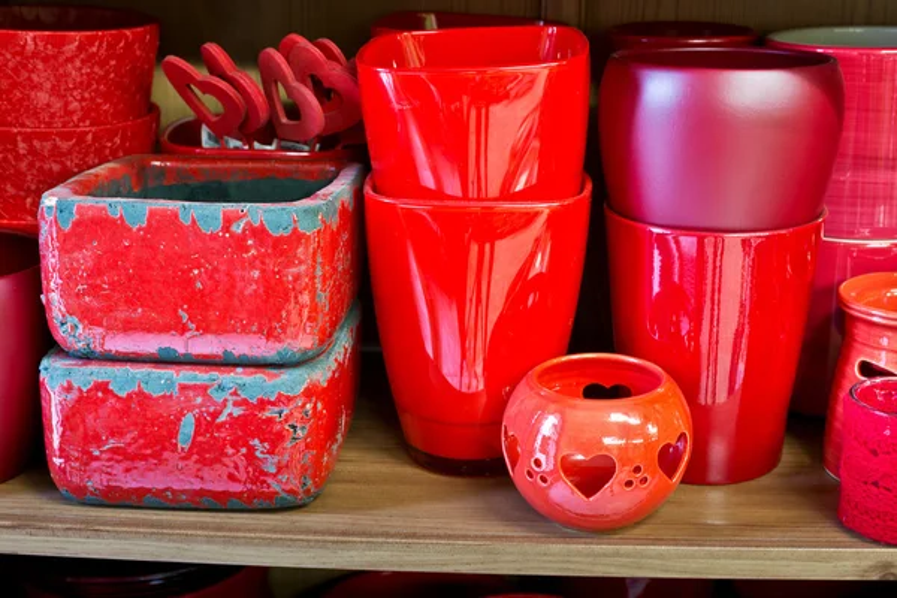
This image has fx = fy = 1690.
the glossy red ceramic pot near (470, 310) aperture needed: 11 cm
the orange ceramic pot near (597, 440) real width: 10 cm
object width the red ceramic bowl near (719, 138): 13 cm
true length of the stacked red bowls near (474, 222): 25 cm
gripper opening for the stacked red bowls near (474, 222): 12 cm
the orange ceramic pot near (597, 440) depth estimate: 90 cm
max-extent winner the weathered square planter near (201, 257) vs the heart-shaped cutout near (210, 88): the weathered square planter
